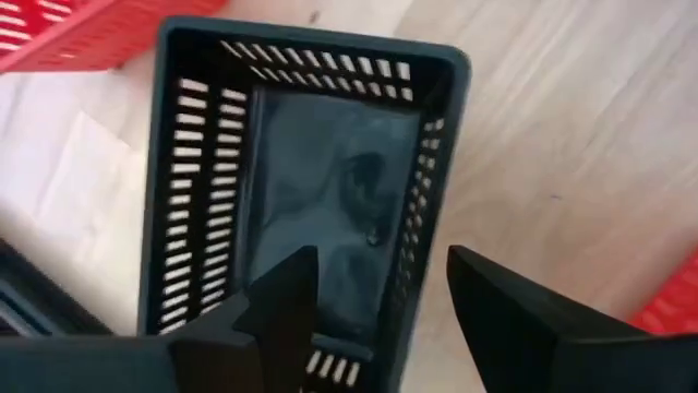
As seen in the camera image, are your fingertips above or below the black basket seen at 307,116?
The fingertips appear below the black basket seen at 307,116 in the camera image.
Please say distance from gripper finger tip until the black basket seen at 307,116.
0.081m.
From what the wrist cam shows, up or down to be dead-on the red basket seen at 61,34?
That's a move up.
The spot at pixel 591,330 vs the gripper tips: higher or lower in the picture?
The spot at pixel 591,330 is lower in the picture.
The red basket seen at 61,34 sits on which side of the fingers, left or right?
Left, no doubt.
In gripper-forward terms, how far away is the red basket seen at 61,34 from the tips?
About 0.061m.
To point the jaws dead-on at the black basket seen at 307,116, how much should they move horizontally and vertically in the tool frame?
It's 0.031m to the left and 0.036m up in the gripper's frame.
